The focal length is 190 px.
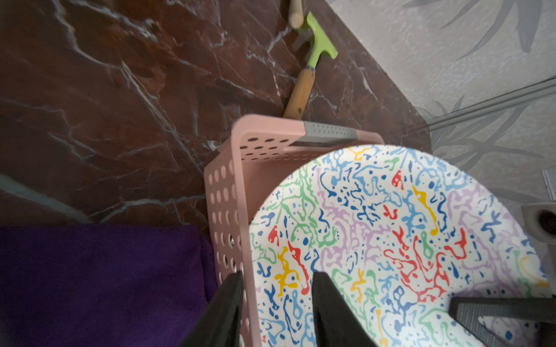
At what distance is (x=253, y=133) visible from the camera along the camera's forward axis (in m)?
0.128

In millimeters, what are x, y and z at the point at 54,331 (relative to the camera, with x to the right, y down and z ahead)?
(-118, 79, 103)

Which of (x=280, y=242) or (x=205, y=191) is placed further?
(x=205, y=191)

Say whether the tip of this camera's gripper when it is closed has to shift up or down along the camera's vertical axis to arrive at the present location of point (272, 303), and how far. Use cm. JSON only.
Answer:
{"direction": "down", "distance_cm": 3.4}

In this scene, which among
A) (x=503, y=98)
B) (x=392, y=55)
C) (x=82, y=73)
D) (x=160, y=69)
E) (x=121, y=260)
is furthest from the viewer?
(x=503, y=98)

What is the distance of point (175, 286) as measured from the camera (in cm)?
13.0

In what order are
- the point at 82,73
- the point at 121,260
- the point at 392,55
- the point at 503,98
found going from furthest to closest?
the point at 503,98, the point at 392,55, the point at 82,73, the point at 121,260

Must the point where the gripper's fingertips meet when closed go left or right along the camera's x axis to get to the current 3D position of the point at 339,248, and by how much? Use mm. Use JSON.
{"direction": "right", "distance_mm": 58}

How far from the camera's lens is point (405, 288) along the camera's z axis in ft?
0.597

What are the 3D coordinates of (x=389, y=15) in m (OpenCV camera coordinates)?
(0.251, -0.329, 0.433)

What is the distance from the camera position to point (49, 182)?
0.404ft

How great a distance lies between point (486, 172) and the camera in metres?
0.605

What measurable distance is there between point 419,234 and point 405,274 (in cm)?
3.9

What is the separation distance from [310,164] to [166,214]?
124 millimetres

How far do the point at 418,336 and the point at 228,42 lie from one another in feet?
1.103

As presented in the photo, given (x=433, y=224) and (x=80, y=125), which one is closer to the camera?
(x=80, y=125)

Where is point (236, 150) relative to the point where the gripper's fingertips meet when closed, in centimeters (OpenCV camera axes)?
(-2.4, -6.3, 1.8)

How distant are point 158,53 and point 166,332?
8.06 inches

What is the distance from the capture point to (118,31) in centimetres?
15.9

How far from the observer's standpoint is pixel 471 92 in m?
0.608

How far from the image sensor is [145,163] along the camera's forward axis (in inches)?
6.10

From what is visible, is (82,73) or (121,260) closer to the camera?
(121,260)

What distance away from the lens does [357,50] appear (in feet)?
1.436

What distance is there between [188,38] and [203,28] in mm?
25

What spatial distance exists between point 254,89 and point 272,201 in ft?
0.493

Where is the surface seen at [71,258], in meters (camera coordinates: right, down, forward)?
(-0.118, 0.046, 0.111)

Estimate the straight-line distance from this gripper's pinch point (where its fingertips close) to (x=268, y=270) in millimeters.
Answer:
44
